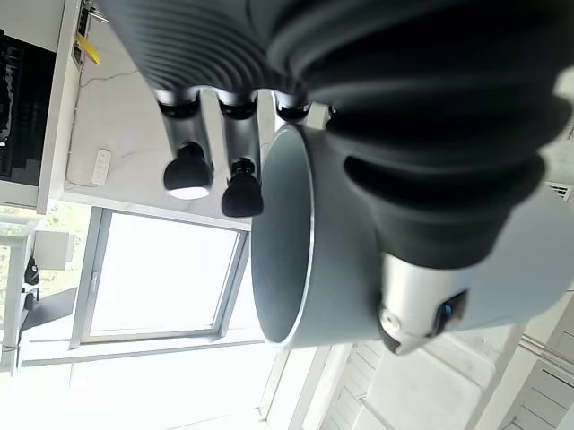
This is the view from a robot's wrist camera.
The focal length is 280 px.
**Please report the distance between the lens and pixel (334, 277). A rough figure will do.**
0.10 m from the camera.

**how far is it pixel (316, 176) to pixel (4, 57)
A rough figure will do.**
Estimated: 1.47 m.

**Pixel (4, 57) or pixel (315, 91), which one's closer?**
That's pixel (315, 91).

**what is distance of pixel (360, 298) to the camera
A rough figure will do.**
Its depth is about 0.11 m.

**How far away from the viewer does pixel (407, 260) sit? A rough figure will do.**
Approximately 0.08 m.

